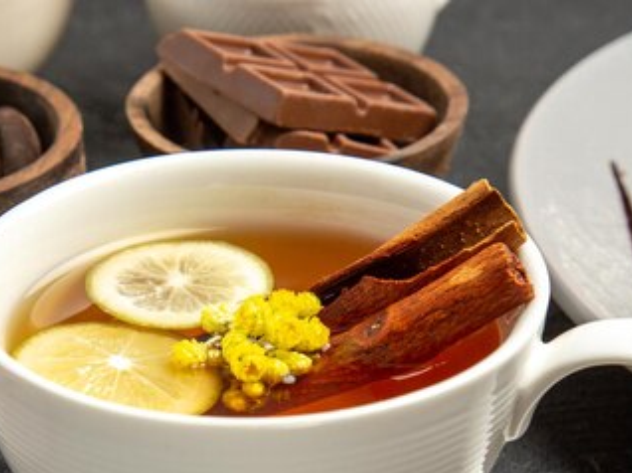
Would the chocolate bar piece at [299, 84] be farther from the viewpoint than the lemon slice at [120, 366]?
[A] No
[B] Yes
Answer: B
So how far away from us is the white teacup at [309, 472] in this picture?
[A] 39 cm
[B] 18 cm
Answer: A
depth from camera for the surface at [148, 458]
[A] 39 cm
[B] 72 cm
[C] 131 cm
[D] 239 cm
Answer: A
